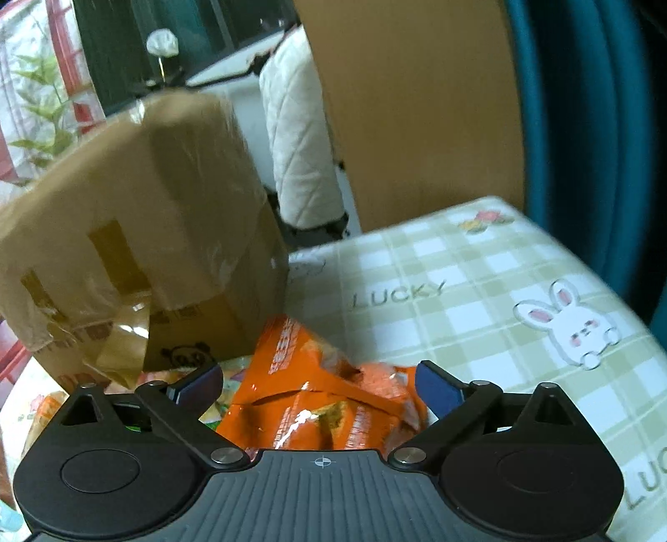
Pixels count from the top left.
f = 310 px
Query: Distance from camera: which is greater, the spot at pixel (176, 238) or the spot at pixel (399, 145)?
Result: the spot at pixel (399, 145)
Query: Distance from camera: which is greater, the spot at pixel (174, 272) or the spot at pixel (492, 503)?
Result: the spot at pixel (174, 272)
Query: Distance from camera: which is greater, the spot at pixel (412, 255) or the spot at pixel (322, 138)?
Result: the spot at pixel (322, 138)
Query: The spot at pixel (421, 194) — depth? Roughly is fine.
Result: 499 mm
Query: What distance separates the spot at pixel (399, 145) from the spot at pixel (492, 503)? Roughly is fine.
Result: 511 mm
